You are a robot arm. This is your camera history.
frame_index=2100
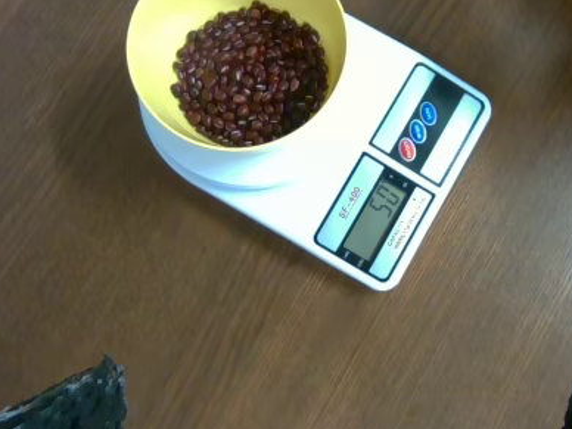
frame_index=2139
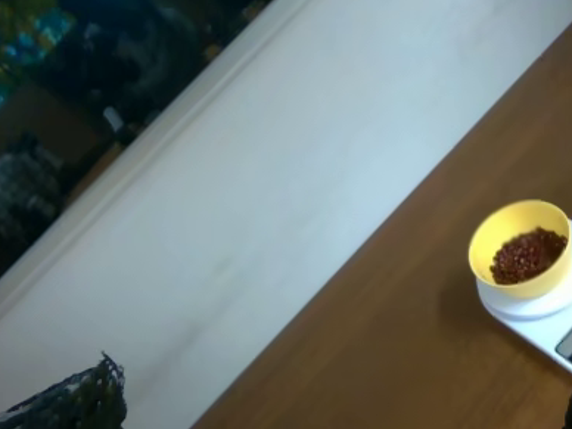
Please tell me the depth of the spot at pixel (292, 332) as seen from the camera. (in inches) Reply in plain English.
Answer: Around 32.8 inches.
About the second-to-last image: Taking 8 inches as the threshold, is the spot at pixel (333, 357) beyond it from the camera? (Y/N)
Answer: Y
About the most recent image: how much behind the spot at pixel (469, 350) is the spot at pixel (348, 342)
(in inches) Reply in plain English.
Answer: The gap is 6.2 inches.
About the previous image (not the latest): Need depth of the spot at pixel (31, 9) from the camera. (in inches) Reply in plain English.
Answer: Maybe 15.1 inches.
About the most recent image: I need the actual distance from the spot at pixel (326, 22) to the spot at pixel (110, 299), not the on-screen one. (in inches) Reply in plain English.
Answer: About 20.6 inches apart.
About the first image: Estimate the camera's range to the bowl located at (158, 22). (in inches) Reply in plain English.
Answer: Depth: 11.4 inches.
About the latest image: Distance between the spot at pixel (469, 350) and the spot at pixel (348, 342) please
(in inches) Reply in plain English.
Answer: Approximately 8.1 inches.
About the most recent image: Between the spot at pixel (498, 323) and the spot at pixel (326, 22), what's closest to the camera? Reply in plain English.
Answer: The spot at pixel (498, 323), by the look of it.
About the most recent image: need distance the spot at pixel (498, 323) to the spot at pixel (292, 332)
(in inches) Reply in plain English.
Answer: Best guess: 14.9 inches.
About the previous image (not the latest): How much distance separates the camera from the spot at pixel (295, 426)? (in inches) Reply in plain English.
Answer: 12.2 inches.
